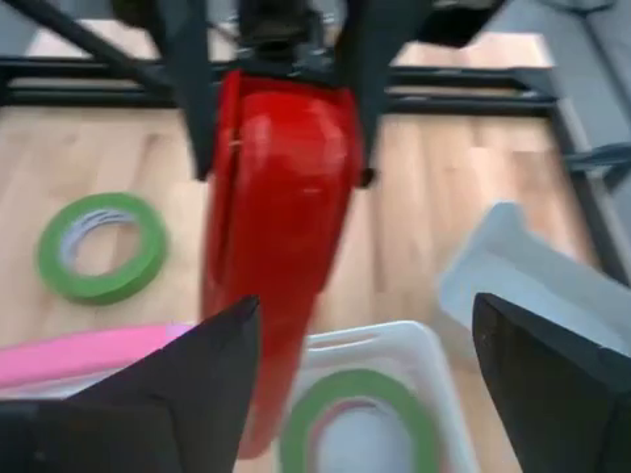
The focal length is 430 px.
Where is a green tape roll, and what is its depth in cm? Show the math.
Location: (116, 208)
Edges: (37, 248), (166, 248)
Apparent size = 166 - 37 = 129 px
Physical size: about 12.4 cm
Distance = focal length * physical size / apparent size = 430 * 12.4 / 129 = 41.3 cm
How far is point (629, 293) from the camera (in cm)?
38.4
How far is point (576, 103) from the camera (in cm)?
185.3
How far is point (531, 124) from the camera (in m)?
0.570
